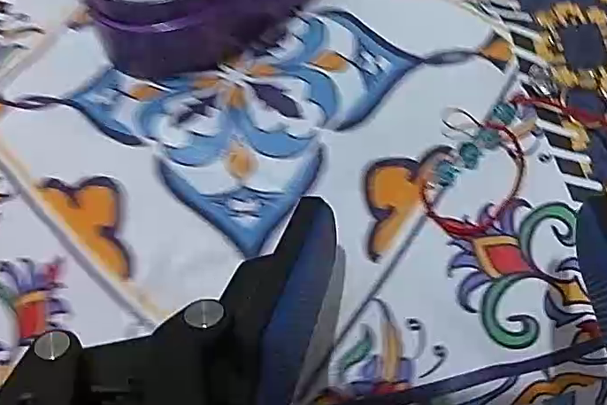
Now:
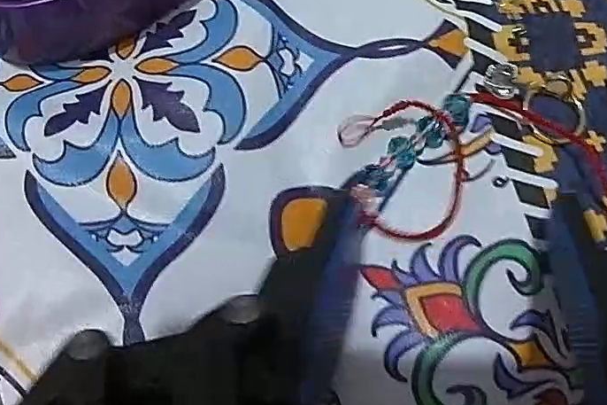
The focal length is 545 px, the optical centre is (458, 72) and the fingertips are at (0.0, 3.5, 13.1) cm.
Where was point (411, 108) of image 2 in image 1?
[470, 102]
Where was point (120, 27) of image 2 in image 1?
[227, 45]
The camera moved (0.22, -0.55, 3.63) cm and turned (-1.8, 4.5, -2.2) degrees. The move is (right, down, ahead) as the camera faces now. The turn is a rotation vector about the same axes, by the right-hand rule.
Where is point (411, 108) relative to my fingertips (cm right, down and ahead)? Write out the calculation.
Match in image 1: (470, 102)
Lens distortion: small
With the camera's turn undone = (470, 102) rotated by (1.8, -4.5, 2.2) degrees = (426, 84)
Shift in y = 84 − 108 = -24 px
Pixels from centre = 84 − 72 = 12 px
Depth = (focal length × move down − pixels from centre × move ahead) / shift = (545 × (-0.55) − 12 × 3.63) / (-24) = (-299.75 − 43.56) / (-24) = -343.31 / (-24) = 14.3 cm
Right of the camera = (x − centre x) × depth / focal length = (411 − 458) × 14.3 / 545 = -1.2 cm
Down from the camera = (y − centre y) × depth / focal length = (108 − 72) × 14.3 / 545 = 0.9 cm
From the fingertips = (right, down, depth) − fingertips = (-1.2, 0.9, 14.3) − (0.0, 3.5, 13.1) = (-1.2, -2.6, 1.2) cm
Would the fingertips close on that exact spot? no
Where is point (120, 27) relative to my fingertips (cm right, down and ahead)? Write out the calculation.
Match in image 1: (227, 45)
Lens distortion: too large to triangulate
Depth by eye ≈ 12.0 cm
Right of the camera ≈ -8.7 cm
Down from the camera ≈ -1.1 cm
From the fingertips = (right, down, depth) − fingertips = (-8.7, -1.1, 12.0) − (0.0, 3.5, 13.1) = (-8.7, -4.6, -1.1) cm
Would the fingertips close on that exact spot? no
